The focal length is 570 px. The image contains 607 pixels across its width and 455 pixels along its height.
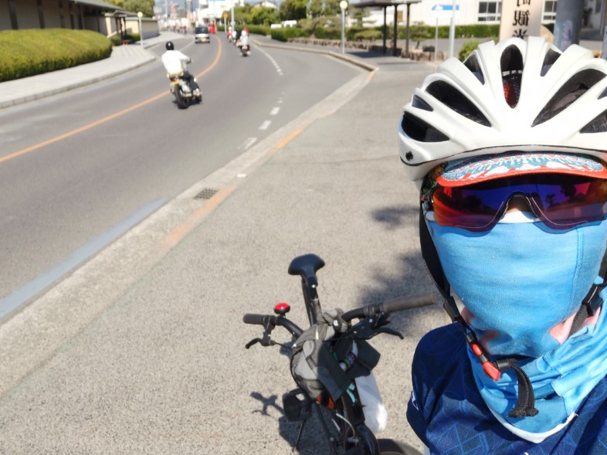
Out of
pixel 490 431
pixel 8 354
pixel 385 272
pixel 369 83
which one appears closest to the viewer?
pixel 490 431

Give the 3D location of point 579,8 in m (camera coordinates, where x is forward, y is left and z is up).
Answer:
(13.61, -6.79, 5.39)

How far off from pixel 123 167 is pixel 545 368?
897cm

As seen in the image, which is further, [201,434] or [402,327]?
[402,327]

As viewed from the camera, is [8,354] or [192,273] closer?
[8,354]

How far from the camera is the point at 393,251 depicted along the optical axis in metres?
5.48

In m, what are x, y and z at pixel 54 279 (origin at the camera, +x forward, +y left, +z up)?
(5.36, 2.34, -0.48)

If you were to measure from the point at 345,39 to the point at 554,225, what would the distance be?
152 feet

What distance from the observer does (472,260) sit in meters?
1.27

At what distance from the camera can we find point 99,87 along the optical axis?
21.7m

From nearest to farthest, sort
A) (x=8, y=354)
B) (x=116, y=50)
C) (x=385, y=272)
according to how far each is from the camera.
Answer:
1. (x=8, y=354)
2. (x=385, y=272)
3. (x=116, y=50)

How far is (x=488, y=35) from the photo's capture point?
4590 centimetres

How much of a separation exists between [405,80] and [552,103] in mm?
18184

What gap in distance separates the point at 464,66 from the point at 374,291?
11.2ft

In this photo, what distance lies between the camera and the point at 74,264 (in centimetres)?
565

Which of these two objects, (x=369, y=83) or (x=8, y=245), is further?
(x=369, y=83)

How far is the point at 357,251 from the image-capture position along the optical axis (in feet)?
18.1

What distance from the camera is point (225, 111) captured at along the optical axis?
14736mm

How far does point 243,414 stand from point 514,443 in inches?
90.1

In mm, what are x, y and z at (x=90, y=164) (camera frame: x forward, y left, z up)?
(9685, 3643, 1088)

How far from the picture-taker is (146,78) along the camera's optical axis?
2451cm

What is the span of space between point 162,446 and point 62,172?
7.19m

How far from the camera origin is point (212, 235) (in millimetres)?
6081
